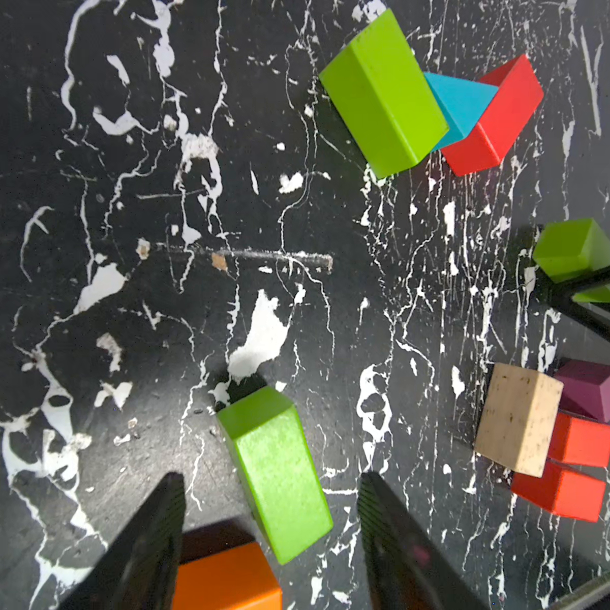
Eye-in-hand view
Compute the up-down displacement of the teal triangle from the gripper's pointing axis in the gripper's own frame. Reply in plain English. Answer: In the wrist camera image, the vertical offset of the teal triangle from the gripper's pointing line is 10 cm up.
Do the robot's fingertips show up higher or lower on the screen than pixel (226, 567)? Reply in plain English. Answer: The robot's fingertips are higher in the photo.
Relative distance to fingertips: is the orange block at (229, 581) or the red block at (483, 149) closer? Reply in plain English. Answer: Of the red block at (483, 149) and the orange block at (229, 581), the fingertips are closer to the orange block.
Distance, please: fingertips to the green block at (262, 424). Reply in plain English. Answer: The straight-line distance between the gripper tips and the green block at (262, 424) is 4 cm.
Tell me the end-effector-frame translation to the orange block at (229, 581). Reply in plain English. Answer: In the end effector's own frame, reaching the orange block at (229, 581) takes a move of 2 cm left, 8 cm down and 2 cm forward.
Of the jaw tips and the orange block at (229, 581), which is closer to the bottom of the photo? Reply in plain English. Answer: The orange block at (229, 581) is nearer the bottom of the photo than the jaw tips.
